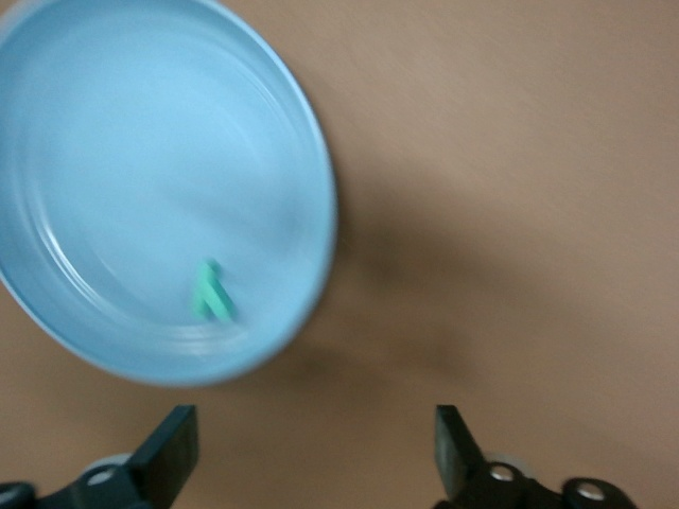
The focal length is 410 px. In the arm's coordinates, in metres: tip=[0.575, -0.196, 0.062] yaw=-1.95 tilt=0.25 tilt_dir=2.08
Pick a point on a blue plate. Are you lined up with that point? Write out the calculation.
Blue plate: at (163, 153)
Spot straight below the gripper: (343, 338)
Offset right in the picture ≈ -0.091 m
Offset up in the picture ≈ 0.102 m
Picture right, in the arm's axes = (cos(yaw), sin(yaw)) = (cos(-1.95), sin(-1.95)) = (-0.370, -0.929)
Picture up, in the arm's axes = (-sin(yaw), cos(yaw)) = (0.929, -0.370)
Move = offset right × picture right + offset up × picture up = -0.091 × (-0.370, -0.929) + 0.102 × (0.929, -0.370) = (0.128, 0.047) m
Goal = tip + move = (0.575, -0.196) + (0.128, 0.047) = (0.703, -0.149) m
Distance to move = √(0.128² + 0.047²) = 0.136 m
Lined up (within 0.02 m)? 0.136 ≥ 0.02, so no
